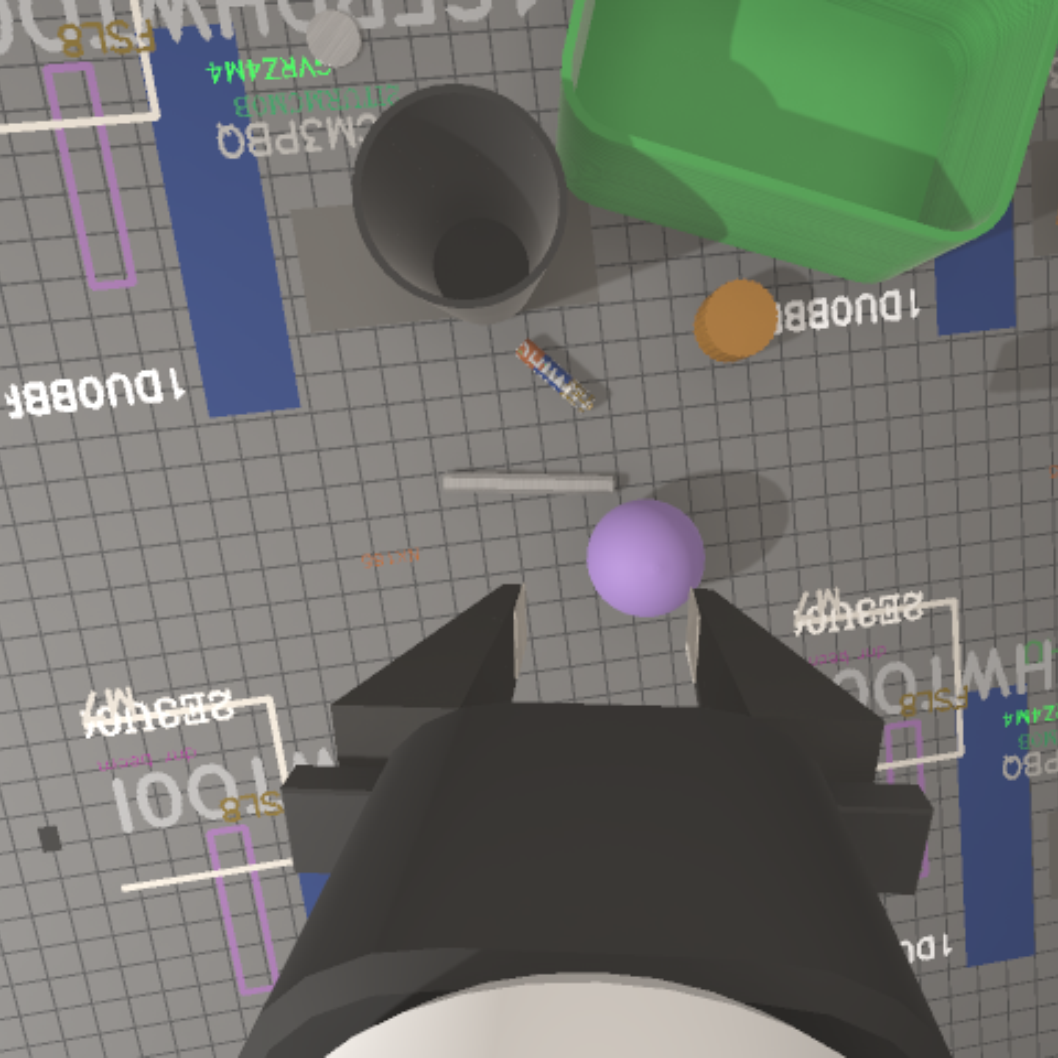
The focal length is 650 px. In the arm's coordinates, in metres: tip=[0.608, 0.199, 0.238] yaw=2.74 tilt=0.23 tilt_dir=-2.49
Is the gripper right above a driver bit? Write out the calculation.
Driver bit: pixel (527, 483)
Where the gripper would land: (569, 529)
Error right in the image ≈ -0.022 m
Error up in the image ≈ 0.023 m
Image right, in the arm's axes = (cos(yaw), sin(yaw)) = (cos(2.74), sin(2.74)) = (-0.920, 0.391)
Image up, in the arm's axes = (-sin(yaw), cos(yaw)) = (-0.391, -0.920)
Move = error right · image right + error up · image up = -0.022 · (-0.920, 0.391) + 0.023 · (-0.391, -0.920) = (0.011, -0.030) m
New position = tip + move = (0.608, 0.199) + (0.011, -0.030) = (0.619, 0.169) m
Distance to move = √(0.011² + (-0.030)²) = 0.032 m
Lined up (within 0.02 m)? 0.032 ≥ 0.02, so no
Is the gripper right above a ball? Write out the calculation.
Ball: pixel (644, 558)
Where the gripper would land: (569, 529)
Error right in the image ≈ 0.031 m
Error up in the image ≈ -0.005 m
Image right, in the arm's axes = (cos(yaw), sin(yaw)) = (cos(2.74), sin(2.74)) = (-0.920, 0.391)
Image up, in the arm's axes = (-sin(yaw), cos(yaw)) = (-0.391, -0.920)
Move = error right · image right + error up · image up = 0.031 · (-0.920, 0.391) + (-0.005) · (-0.391, -0.920) = (-0.027, 0.017) m
New position = tip + move = (0.608, 0.199) + (-0.027, 0.017) = (0.581, 0.216) m
Distance to move = √((-0.027)² + 0.017²) = 0.032 m
Lined up (within 0.02 m)? 0.032 ≥ 0.02, so no
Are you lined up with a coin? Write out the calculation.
Coin: pixel (333, 38)
Where the gripper would land: (569, 529)
Error right in the image ≈ -0.112 m
Error up in the image ≈ 0.226 m
Image right, in the arm's axes = (cos(yaw), sin(yaw)) = (cos(2.74), sin(2.74)) = (-0.920, 0.391)
Image up, in the arm's axes = (-sin(yaw), cos(yaw)) = (-0.391, -0.920)
Move = error right · image right + error up · image up = -0.112 · (-0.920, 0.391) + 0.226 · (-0.391, -0.920) = (0.015, -0.252) m
New position = tip + move = (0.608, 0.199) + (0.015, -0.252) = (0.623, -0.053) m
Distance to move = √(0.015² + (-0.252)²) = 0.252 m
Lined up (within 0.02 m)? 0.252 ≥ 0.02, so no
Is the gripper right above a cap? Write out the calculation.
Cap: pixel (735, 320)
Where the gripper would land: (569, 529)
Error right in the image ≈ 0.076 m
Error up in the image ≈ 0.104 m
Image right, in the arm's axes = (cos(yaw), sin(yaw)) = (cos(2.74), sin(2.74)) = (-0.920, 0.391)
Image up, in the arm's axes = (-sin(yaw), cos(yaw)) = (-0.391, -0.920)
Move = error right · image right + error up · image up = 0.076 · (-0.920, 0.391) + 0.104 · (-0.391, -0.920) = (-0.111, -0.066) m
New position = tip + move = (0.608, 0.199) + (-0.111, -0.066) = (0.497, 0.133) m
Distance to move = √((-0.111)² + (-0.066)²) = 0.129 m
Lined up (within 0.02 m)? 0.129 ≥ 0.02, so no
